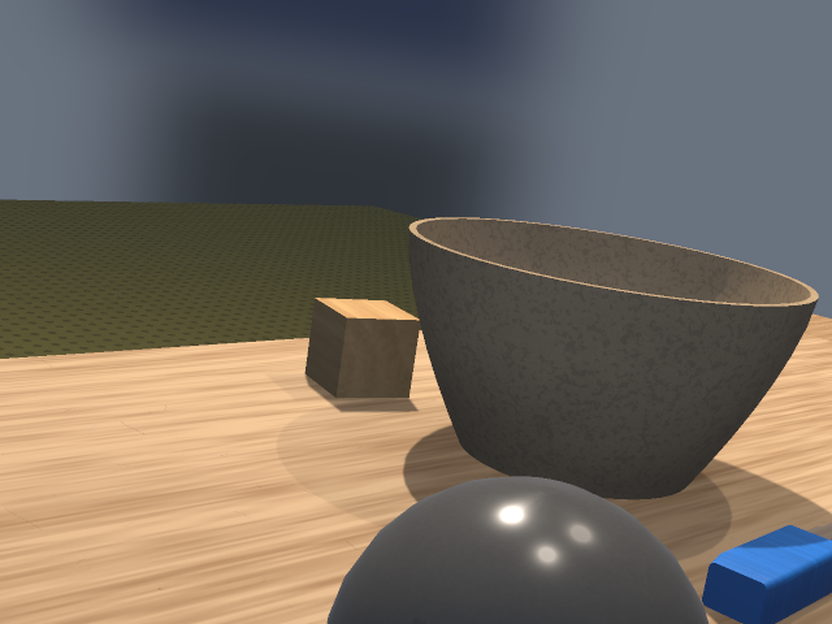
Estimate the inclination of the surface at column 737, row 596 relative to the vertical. 0°
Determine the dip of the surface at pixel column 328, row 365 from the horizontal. 90°
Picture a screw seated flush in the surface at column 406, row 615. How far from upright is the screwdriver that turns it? 63°
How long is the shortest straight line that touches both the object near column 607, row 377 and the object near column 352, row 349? 1.3 cm
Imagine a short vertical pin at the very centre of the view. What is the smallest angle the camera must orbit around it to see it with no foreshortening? 12°
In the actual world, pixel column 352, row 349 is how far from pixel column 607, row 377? 10.8 cm
